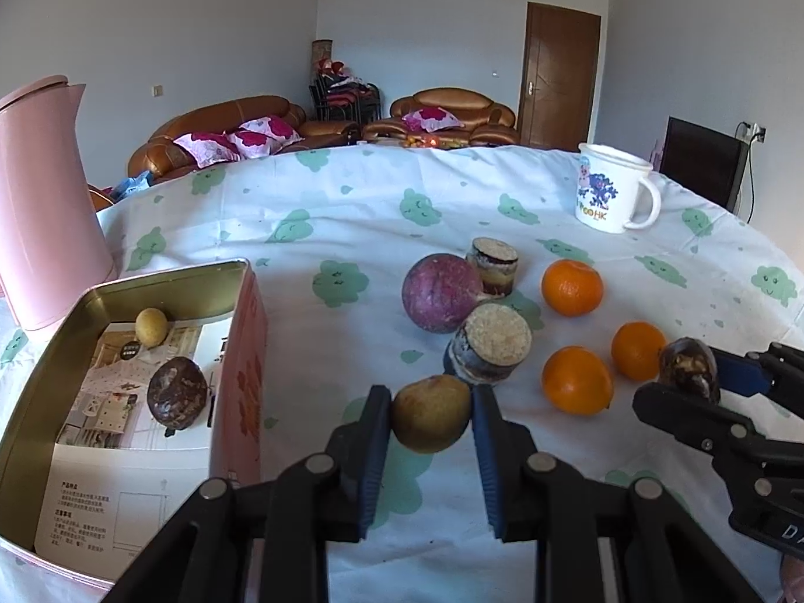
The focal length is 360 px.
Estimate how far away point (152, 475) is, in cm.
12.2
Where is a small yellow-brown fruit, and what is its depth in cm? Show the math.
Pixel: (429, 415)
Edge pixels: (430, 376), (430, 453)
Size in the image = 453 - 376 = 77 px
Real size ≈ 2.5 cm
Depth = focal length * real size / size in the image = 360 * 2.5 / 77 = 11.7 cm
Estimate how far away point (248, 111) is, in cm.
251.2
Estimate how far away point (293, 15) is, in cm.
287.8
